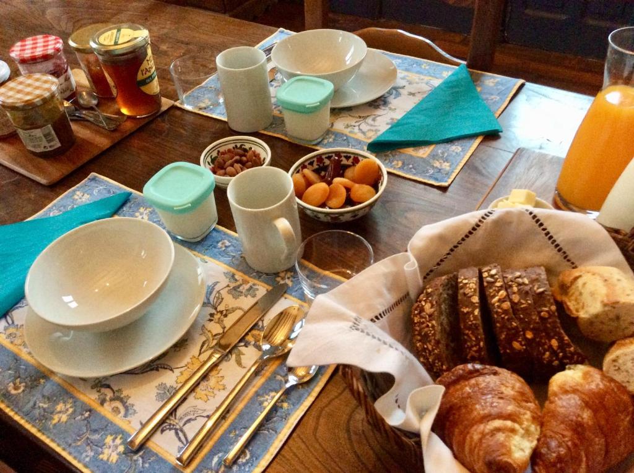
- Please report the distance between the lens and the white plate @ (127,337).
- about 67.4 cm
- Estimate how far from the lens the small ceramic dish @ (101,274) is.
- about 72.7 cm
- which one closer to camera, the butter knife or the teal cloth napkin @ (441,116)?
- the butter knife
